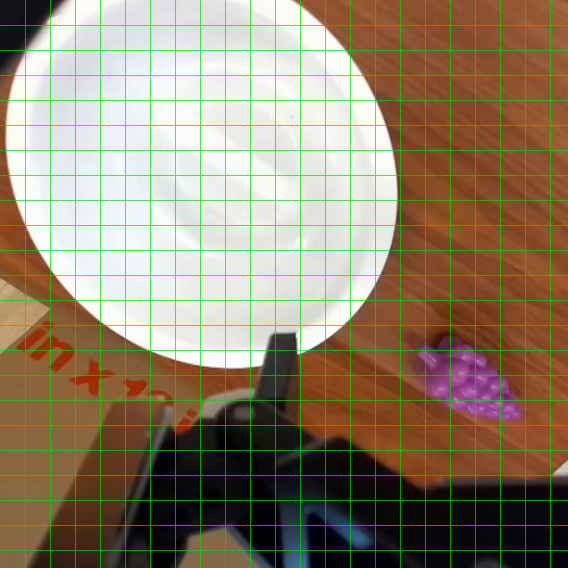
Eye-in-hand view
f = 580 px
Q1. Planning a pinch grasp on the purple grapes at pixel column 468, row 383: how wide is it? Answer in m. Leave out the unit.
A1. 0.039

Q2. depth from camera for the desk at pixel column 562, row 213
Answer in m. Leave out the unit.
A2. 0.339

